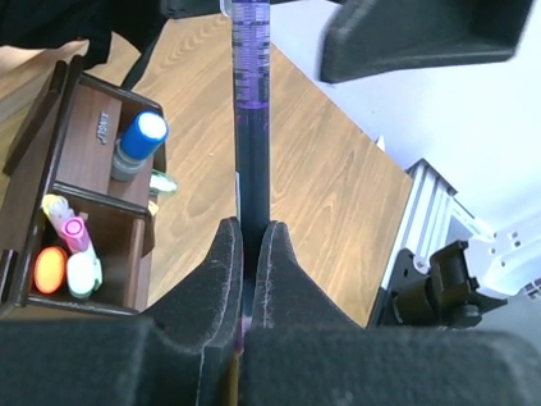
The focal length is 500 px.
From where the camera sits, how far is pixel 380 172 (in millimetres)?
804

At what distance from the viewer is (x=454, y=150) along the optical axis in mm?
847

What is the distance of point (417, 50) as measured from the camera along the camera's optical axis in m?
0.135

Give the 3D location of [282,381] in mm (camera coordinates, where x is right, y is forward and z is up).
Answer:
(1, 32, -11)

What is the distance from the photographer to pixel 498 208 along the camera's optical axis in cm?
89.1

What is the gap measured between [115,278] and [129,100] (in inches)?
5.71

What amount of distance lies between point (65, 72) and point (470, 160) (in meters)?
0.688

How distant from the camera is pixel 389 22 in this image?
118mm

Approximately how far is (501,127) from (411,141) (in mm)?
149

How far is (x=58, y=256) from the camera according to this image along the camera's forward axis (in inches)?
11.81

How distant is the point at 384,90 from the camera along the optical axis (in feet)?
2.681

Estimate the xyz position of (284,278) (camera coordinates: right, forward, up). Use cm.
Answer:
(0.3, 9.9, -1.5)

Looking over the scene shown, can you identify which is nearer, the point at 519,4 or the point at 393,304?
the point at 519,4

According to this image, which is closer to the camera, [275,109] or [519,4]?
[519,4]

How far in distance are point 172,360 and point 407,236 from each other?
75.5cm

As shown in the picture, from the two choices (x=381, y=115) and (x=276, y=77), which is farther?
(x=381, y=115)

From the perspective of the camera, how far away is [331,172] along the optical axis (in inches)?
28.75
